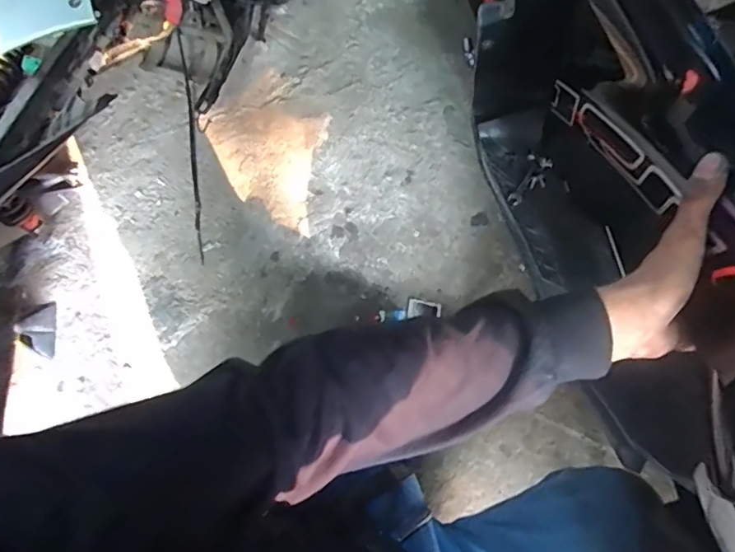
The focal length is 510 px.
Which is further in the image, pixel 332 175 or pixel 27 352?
pixel 332 175

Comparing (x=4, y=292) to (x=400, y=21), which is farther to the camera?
(x=400, y=21)

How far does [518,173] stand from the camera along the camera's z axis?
74.4 centimetres

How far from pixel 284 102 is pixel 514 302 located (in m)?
0.904

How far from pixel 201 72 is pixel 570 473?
1.052 m

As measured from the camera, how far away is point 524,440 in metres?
0.836

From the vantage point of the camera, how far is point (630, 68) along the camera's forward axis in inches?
18.49

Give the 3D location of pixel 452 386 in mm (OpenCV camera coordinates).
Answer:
(56, 73, 337)

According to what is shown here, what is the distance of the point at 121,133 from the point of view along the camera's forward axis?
1.048 m

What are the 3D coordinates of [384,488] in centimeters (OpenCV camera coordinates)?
(1.8, 22.9, 54.8)

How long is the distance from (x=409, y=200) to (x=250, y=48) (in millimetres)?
534

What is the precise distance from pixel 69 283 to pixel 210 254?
25.9cm

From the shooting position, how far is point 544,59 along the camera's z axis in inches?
25.50

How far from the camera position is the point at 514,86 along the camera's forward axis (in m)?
0.692

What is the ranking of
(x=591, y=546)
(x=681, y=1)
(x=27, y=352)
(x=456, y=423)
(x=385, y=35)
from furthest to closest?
(x=385, y=35) → (x=27, y=352) → (x=591, y=546) → (x=681, y=1) → (x=456, y=423)

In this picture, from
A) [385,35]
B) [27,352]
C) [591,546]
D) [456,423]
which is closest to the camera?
[456,423]

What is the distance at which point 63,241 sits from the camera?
95.6 cm

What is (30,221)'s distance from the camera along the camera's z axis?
876 mm

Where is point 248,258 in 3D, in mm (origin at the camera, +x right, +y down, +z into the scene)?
(-226, -34, 954)

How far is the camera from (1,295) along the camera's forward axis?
91.5 centimetres

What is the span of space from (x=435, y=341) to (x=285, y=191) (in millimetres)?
742

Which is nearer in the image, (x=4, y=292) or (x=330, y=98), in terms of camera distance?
(x=4, y=292)

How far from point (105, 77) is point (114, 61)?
0.386 metres
